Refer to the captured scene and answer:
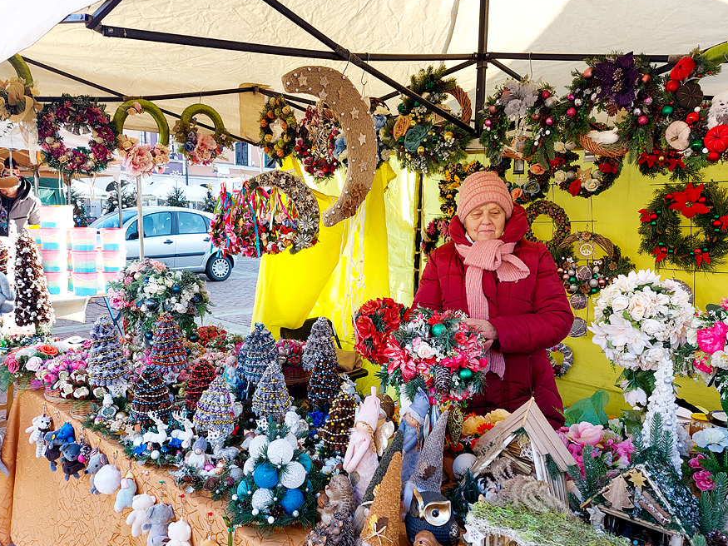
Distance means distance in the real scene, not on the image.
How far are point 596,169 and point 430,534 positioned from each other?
3.62m

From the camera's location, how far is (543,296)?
222cm

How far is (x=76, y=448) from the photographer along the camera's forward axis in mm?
2459

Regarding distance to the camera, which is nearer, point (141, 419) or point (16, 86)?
point (141, 419)

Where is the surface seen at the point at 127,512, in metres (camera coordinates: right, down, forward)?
(-1.06, 1.07, 2.16)

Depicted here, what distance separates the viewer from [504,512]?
1.03 m

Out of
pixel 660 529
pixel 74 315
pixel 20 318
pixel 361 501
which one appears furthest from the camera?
pixel 74 315

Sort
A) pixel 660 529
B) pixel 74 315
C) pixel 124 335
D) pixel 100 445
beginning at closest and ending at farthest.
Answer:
pixel 660 529 < pixel 100 445 < pixel 124 335 < pixel 74 315

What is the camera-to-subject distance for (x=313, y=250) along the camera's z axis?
15.3 ft

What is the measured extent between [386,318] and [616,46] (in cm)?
265

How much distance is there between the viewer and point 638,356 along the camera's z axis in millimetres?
1502

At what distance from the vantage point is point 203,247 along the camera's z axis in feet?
36.2

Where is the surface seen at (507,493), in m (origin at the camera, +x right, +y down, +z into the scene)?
(0.34, 0.52, 1.17)

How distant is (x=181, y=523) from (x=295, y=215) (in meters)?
1.48

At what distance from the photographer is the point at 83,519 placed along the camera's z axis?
245cm

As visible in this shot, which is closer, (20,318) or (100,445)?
(100,445)

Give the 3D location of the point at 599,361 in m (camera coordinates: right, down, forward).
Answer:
(2.26, 0.85, 4.74)

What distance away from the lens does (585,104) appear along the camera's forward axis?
2344 millimetres

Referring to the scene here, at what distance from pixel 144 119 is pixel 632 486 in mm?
3875

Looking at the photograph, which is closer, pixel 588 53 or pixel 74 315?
pixel 588 53

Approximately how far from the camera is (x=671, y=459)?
1.33 metres

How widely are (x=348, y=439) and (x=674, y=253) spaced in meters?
3.49

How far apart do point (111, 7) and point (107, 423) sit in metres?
1.90
